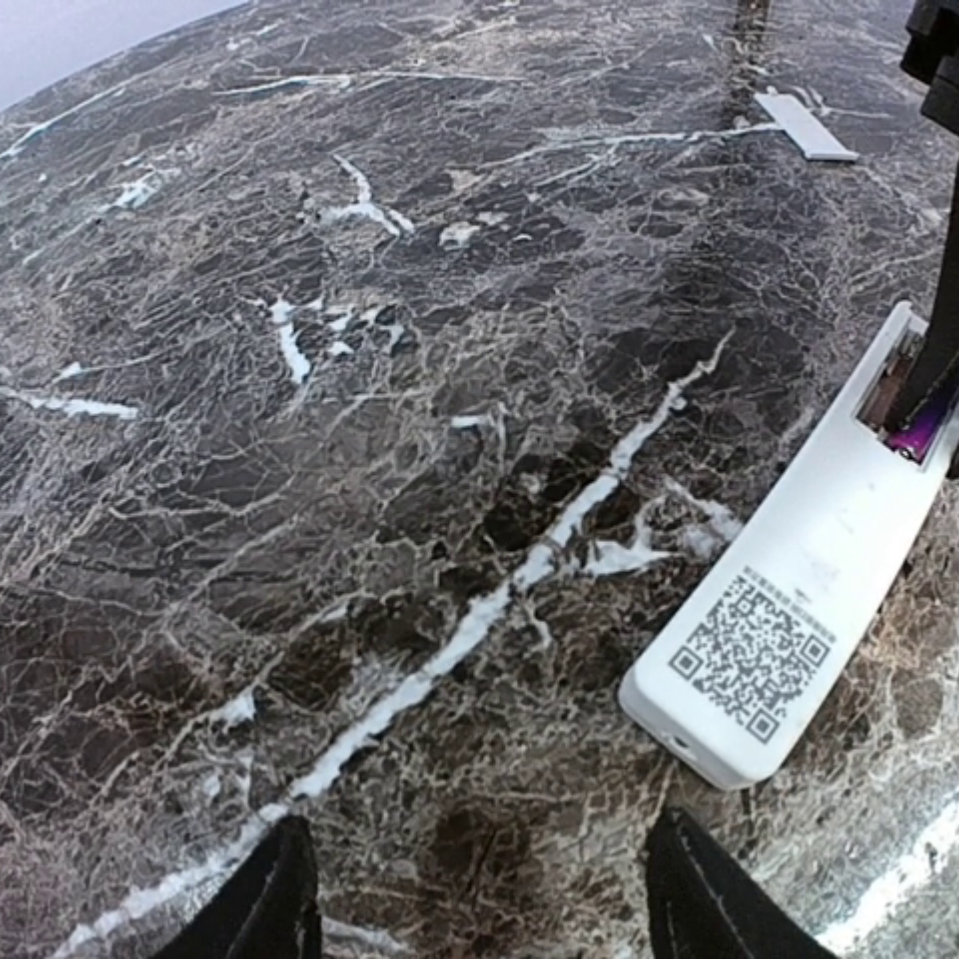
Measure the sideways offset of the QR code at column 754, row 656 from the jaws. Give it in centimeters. 5.3 centimeters right.
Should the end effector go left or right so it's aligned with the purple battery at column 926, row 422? Right.
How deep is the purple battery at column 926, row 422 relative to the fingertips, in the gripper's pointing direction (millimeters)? 80 millimeters.
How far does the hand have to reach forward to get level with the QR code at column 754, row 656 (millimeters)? 36 millimeters.
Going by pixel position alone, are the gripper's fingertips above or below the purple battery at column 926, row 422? Below.
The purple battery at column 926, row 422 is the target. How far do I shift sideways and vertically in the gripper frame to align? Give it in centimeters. 11.4 centimeters right, then 4.0 centimeters up.
